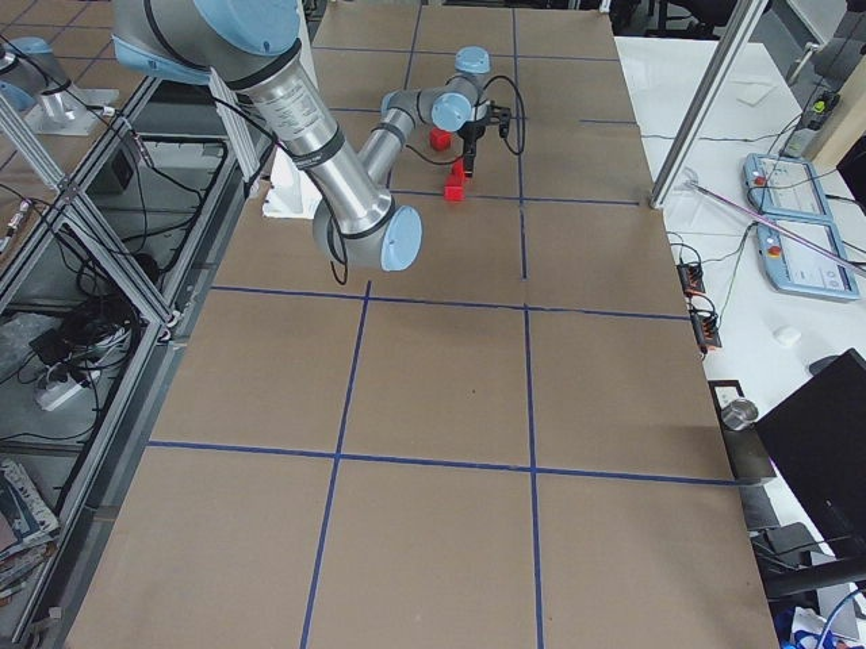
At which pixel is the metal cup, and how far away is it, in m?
(736, 415), 1.082 m
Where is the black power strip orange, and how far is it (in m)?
(690, 275), 1.385 m
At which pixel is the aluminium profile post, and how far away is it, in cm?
(742, 20), 102.0 cm
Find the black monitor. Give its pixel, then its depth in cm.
(813, 438), 86.1 cm
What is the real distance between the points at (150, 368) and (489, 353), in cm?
155.2
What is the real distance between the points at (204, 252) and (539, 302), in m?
1.82
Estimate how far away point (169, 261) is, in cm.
227.9
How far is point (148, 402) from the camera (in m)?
2.01
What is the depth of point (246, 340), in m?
1.19
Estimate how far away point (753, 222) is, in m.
1.55
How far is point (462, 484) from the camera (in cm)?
98.9
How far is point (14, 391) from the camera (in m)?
1.91
